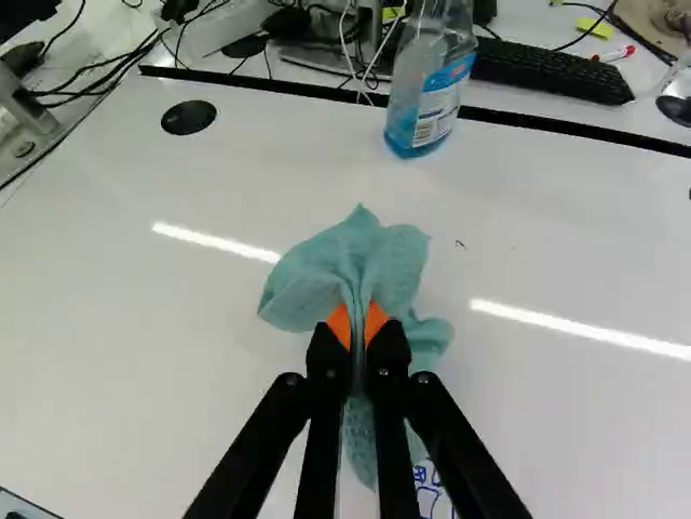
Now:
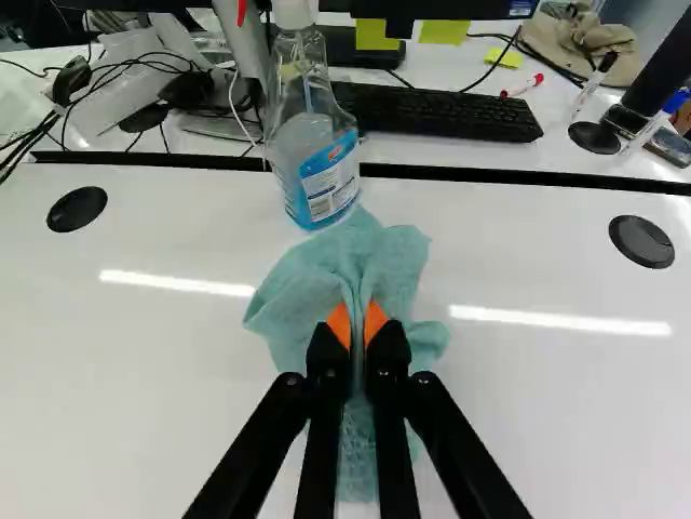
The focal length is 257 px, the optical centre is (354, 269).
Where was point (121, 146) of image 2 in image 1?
[225, 69]
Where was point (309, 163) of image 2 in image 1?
[434, 77]
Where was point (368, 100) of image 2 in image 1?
hidden
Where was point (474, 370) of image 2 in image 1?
[556, 289]
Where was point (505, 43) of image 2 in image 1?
[598, 16]
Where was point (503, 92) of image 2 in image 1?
[595, 57]
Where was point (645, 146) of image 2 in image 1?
out of view
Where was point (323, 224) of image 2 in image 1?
[417, 152]
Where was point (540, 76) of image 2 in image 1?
[631, 48]
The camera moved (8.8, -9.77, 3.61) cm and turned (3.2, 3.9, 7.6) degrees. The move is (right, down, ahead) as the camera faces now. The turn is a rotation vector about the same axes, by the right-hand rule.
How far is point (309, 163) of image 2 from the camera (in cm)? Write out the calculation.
Match in image 1: (434, 77)
Lens distortion: small
Corrected for the turn = (434, 77) rotated by (-3.2, -3.9, -7.6) degrees = (389, 94)
Shift in x = 389 − 309 = 80 px
Pixels from centre = 389 − 354 = 35 px
Depth = (focal length × move right − pixels from centre × move ahead) / shift = (257 × 8.8 − 35 × 3.61) / 80 = (2261.6 − 126.35) / 80 = 2135.25 / 80 = 26.7 cm
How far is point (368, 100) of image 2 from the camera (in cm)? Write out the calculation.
Match in image 1: hidden, so can't triangulate
Depth ≈ 44.9 cm
